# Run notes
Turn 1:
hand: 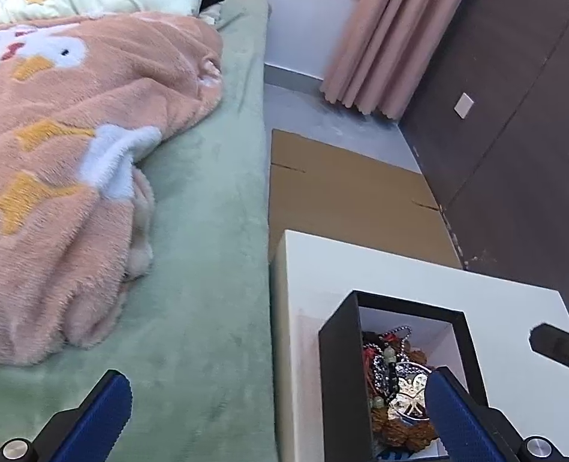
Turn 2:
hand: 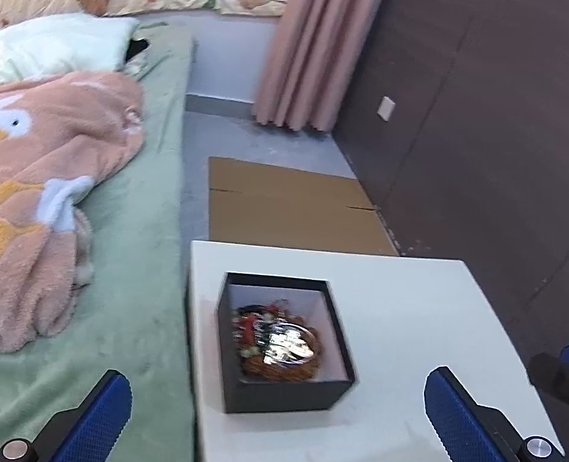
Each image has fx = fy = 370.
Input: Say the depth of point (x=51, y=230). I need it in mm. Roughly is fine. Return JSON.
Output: {"answer_mm": 324}
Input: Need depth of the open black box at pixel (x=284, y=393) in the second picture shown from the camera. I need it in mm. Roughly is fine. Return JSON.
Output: {"answer_mm": 281}
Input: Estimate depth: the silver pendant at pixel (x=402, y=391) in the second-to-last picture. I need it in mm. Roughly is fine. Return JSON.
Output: {"answer_mm": 230}
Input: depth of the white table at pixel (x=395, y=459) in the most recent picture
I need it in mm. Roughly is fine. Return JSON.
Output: {"answer_mm": 294}
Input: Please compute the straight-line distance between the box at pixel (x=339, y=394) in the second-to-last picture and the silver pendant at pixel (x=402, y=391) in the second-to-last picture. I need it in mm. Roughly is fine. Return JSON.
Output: {"answer_mm": 48}
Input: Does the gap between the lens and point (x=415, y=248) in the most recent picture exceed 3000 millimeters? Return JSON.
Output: {"answer": false}
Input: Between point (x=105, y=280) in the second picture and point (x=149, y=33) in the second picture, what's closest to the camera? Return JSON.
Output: {"answer": "point (x=105, y=280) in the second picture"}
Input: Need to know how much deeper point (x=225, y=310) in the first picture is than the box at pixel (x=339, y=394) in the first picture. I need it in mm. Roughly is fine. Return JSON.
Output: {"answer_mm": 56}
